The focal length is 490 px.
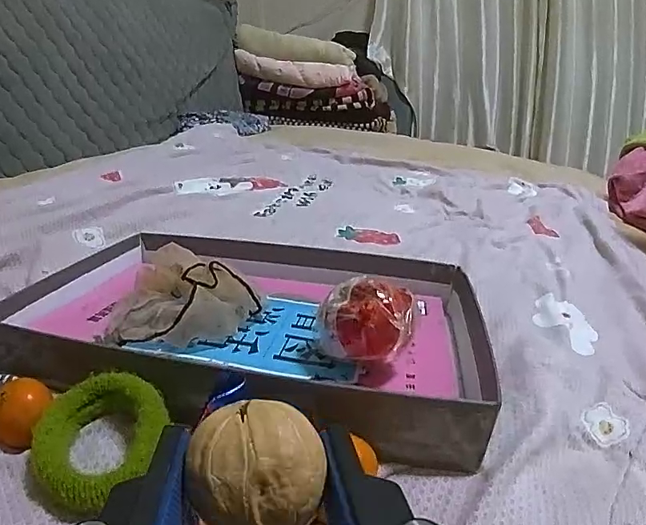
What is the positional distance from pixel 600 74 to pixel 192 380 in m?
2.980

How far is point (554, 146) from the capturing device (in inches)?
101.89

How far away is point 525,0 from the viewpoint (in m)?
2.373

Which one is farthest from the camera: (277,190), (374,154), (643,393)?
(374,154)

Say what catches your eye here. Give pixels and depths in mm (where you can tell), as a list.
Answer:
- drawstring pouch (183, 304): 304 mm
- walnut (256, 476): 92 mm
- shallow box (478, 394)

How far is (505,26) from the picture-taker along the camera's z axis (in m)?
2.450

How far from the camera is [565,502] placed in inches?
7.52

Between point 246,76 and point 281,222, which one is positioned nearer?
point 281,222

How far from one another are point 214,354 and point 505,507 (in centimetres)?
18.8

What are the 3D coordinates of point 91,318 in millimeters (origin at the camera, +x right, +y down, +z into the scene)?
(-168, 39, 328)

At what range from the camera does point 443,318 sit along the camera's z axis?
0.372 m

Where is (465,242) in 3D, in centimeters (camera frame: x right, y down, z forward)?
(17.7, -2.6, 59.4)

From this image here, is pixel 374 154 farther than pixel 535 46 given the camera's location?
No

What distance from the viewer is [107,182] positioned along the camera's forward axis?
28.74 inches

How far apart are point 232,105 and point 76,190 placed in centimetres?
135.3

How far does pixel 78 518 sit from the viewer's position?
0.166 metres

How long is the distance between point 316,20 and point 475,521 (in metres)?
3.004

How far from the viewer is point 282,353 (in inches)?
11.88
